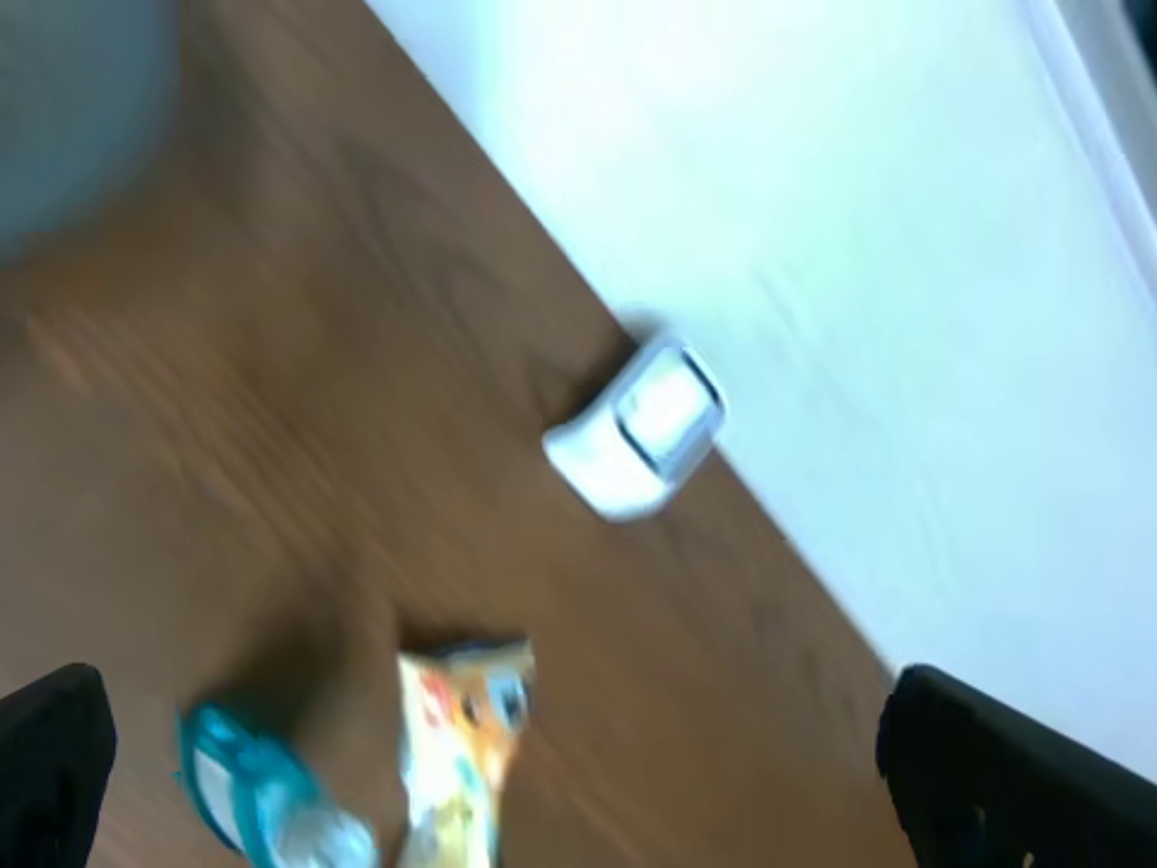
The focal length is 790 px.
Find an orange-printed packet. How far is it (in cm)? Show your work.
Position in the image: (466, 685)
Opposite edges: (406, 754), (512, 754)
Size in the image = 512 - 406 = 106 px
Actual size: about 7.0 cm
Distance from the camera = focal length * actual size / size in the image = 790 * 7.0 / 106 = 52.2 cm
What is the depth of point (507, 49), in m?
0.550
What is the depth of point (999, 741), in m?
0.073
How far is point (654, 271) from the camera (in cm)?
62.5
